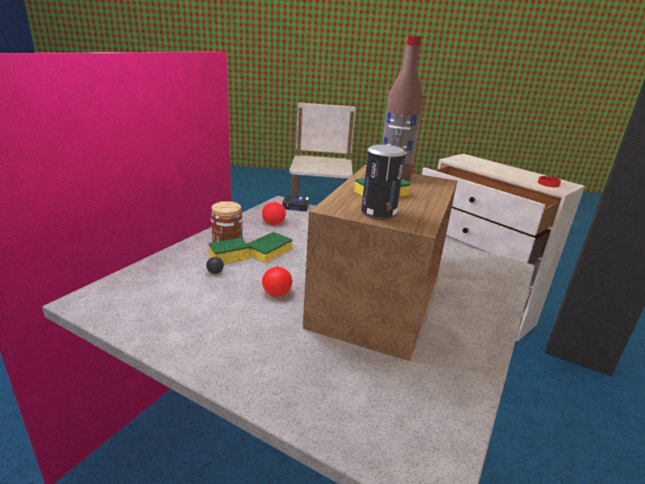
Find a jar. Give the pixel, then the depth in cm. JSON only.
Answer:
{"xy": [226, 221], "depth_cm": 115.2}

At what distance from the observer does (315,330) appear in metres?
0.90

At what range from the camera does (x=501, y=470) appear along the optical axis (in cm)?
150.9

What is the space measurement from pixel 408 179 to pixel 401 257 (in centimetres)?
29.5

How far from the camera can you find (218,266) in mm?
1064

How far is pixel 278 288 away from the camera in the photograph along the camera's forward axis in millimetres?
978

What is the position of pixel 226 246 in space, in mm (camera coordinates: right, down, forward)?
(-253, 12, 1136)

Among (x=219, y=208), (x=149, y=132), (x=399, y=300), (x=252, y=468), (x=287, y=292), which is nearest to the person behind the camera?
(x=399, y=300)

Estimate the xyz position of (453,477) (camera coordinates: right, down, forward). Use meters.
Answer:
(0.189, 0.340, 0.623)

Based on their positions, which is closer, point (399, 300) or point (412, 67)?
point (399, 300)

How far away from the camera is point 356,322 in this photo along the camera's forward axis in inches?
33.49

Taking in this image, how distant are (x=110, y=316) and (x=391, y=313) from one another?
1.906 ft

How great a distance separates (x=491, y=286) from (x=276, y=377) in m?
0.63

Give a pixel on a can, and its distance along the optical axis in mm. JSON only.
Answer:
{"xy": [382, 181], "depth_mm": 746}

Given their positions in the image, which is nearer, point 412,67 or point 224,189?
point 412,67

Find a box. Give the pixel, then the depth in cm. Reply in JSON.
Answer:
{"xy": [296, 203], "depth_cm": 148.3}

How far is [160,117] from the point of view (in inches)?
52.97

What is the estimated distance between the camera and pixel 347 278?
81.9cm

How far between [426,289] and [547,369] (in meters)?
1.29

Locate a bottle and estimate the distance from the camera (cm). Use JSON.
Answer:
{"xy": [405, 106], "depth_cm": 91.0}

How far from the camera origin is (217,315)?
3.055 ft
